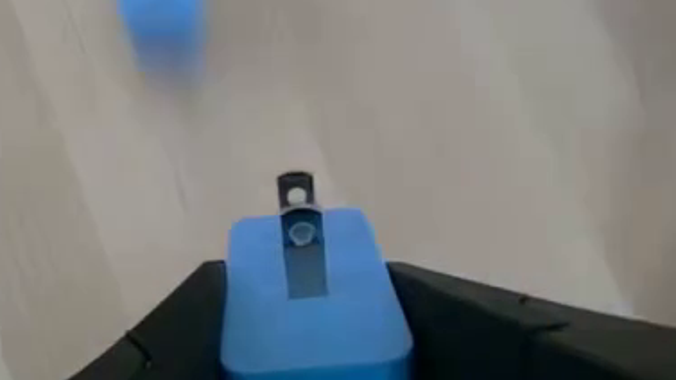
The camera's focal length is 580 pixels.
**Question:** For this image, is the camera closer to the spot at (x=359, y=255) or not, when compared with the spot at (x=510, y=171)? True or false?
**Answer:** True.

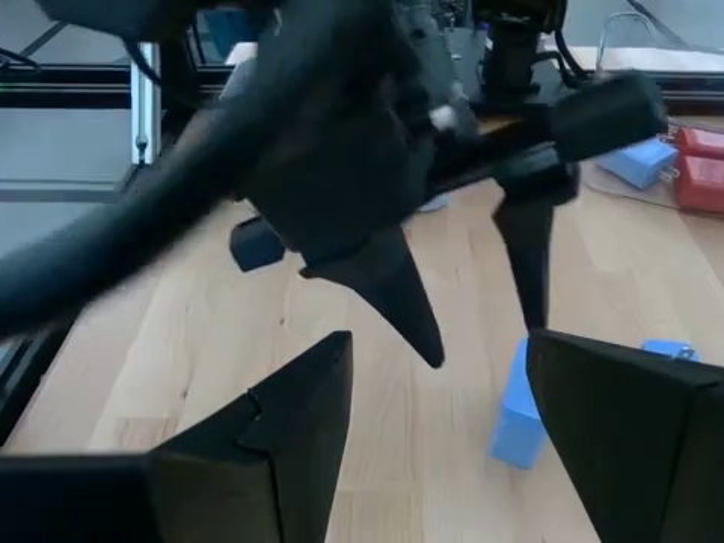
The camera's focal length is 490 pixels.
**Question:** For this image, is the camera closer to the spot at (x=239, y=356) or not, when compared with the spot at (x=331, y=266)? True or false?
**Answer:** False.

